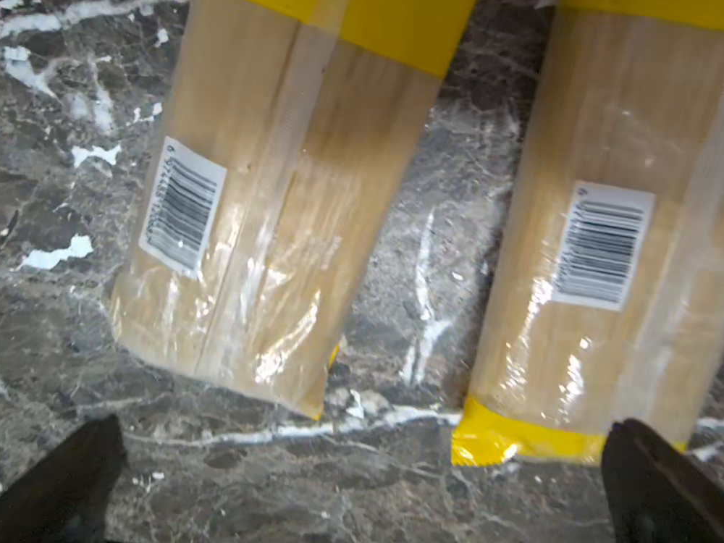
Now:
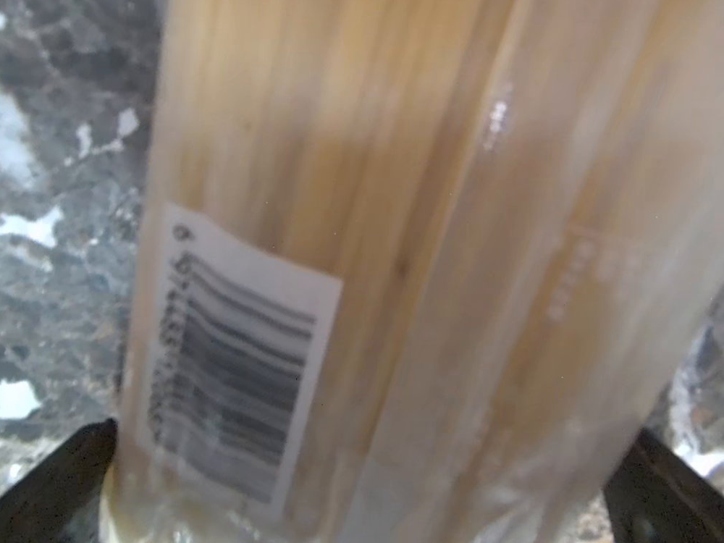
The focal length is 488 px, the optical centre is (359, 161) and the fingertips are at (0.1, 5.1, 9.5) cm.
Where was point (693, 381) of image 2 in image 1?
[427, 274]
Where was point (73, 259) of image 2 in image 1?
[122, 172]
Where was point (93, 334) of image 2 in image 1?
[125, 213]
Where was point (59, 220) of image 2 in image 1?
[119, 151]
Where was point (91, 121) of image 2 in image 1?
[141, 106]
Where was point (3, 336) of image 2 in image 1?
[81, 209]
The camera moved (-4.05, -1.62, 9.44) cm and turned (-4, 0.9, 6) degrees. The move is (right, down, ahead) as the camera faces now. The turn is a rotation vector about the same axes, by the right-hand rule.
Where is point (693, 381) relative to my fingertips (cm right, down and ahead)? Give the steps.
Match in image 1: (427, 274)
Lens distortion: small
With the camera's turn undone = (427, 274) rotated by (4, -0.9, -6) degrees = (428, 231)
Disparity in x = 428 - 693 = -265 px
Pixels from centre = 428 - 359 = 69 px
Depth = (focal length * move right - pixels from centre * move ahead) / disparity = (488 * (-4.05) - 69 * 9.44) / (-265) = (-1976.4 - 651.36) / (-265) = -2627.76 / (-265) = 9.9 cm
Right of the camera ≈ 6.8 cm
Down from the camera ≈ 4.2 cm
From the fingertips = (right, down, depth) - fingertips = (6.8, 4.2, 9.9) - (0.1, 5.1, 9.5) = (6.7, -0.9, 0.4) cm
Between the fingers? no
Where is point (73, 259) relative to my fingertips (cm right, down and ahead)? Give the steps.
Match in image 1: (122, 172)
Lens distortion: small
With the camera's turn undone = (122, 172) rotated by (4, -0.9, -6) degrees = (113, 163)
Disparity in y = 163 - 259 = -96 px
Pixels from centre = 163 - 161 = 2 px
Depth = (focal length * move down - pixels from centre * move ahead) / disparity = (488 * (-1.62) - 2 * 9.44) / (-96) = (-790.56 - 18.88) / (-96) = -809.44 / (-96) = 8.4 cm
Right of the camera = (x - centre x) * depth / focal length = (73 - 359) * 8.4 / 488 = -4.9 cm
Down from the camera = (y - centre y) * depth / focal length = (259 - 161) * 8.4 / 488 = 1.7 cm
From the fingertips = (right, down, depth) - fingertips = (-4.9, 1.7, 8.4) - (0.1, 5.1, 9.5) = (-5.0, -3.4, -1.1) cm
Between the fingers? no
